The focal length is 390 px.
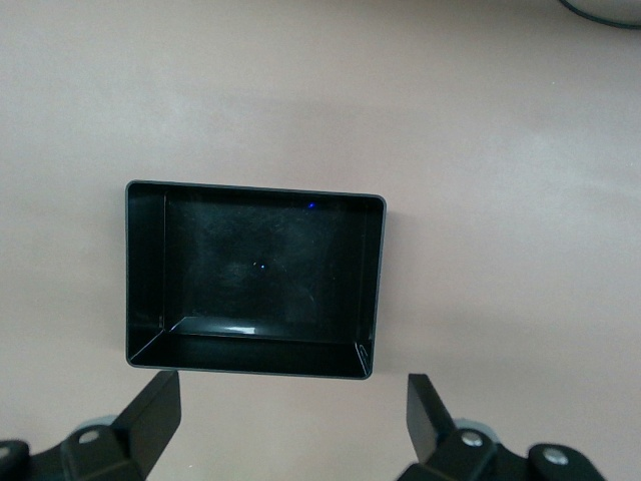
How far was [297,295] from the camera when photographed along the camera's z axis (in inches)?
23.37

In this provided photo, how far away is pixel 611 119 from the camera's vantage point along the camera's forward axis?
0.564m

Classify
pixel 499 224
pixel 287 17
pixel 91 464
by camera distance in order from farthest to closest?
pixel 499 224, pixel 287 17, pixel 91 464

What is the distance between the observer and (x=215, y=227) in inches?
22.85

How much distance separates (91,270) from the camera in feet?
1.928

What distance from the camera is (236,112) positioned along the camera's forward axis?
0.559m

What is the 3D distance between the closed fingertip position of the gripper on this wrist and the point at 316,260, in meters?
0.424

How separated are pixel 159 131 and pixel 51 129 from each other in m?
0.158

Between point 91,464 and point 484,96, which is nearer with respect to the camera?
point 91,464

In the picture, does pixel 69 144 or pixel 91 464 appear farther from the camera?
pixel 69 144

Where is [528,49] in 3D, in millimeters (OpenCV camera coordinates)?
(295, -276, 551)

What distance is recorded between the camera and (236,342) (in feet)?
1.912

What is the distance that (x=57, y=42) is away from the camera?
1.789 feet

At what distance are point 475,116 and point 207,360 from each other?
1.678ft

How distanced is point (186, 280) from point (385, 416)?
380 mm

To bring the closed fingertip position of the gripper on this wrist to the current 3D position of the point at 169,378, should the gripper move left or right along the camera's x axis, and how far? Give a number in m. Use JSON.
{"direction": "left", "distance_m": 0.045}

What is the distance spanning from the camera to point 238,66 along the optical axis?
551 millimetres

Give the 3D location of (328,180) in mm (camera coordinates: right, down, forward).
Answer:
(7, -90, 572)

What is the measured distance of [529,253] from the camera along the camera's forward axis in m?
0.588

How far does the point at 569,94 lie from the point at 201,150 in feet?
1.781

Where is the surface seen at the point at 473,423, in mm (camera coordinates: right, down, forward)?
(238, 288, 610)

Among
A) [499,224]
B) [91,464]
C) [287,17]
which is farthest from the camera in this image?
[499,224]

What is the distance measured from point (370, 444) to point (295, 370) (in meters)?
0.225

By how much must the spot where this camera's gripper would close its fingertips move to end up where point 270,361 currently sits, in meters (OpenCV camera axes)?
(-0.061, 0.104, 0.369)

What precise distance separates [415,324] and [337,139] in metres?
0.304

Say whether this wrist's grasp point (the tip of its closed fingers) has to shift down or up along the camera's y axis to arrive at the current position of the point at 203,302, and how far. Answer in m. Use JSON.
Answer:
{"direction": "down", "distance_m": 0.033}

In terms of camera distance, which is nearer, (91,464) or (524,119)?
(91,464)
